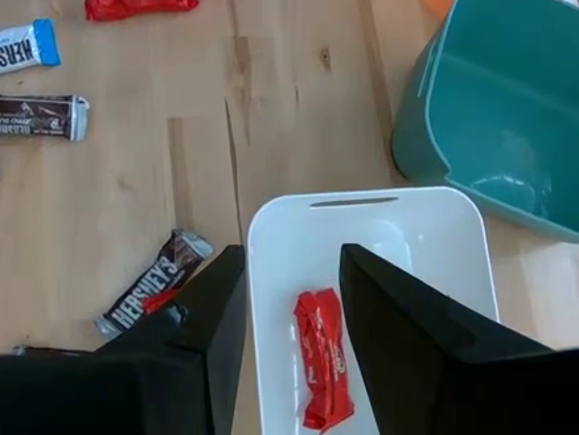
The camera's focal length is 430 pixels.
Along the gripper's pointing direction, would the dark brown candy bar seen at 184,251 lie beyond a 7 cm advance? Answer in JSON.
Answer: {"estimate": true}
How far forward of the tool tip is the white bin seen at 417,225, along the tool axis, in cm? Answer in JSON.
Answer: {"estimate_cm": 18.0}
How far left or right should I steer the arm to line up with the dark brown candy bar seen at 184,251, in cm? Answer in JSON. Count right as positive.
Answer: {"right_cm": -6.3}
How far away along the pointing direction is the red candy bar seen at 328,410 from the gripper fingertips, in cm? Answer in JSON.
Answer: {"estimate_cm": 11.1}
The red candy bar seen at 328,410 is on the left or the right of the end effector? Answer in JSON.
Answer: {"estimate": "right"}
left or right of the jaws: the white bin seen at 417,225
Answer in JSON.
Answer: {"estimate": "right"}
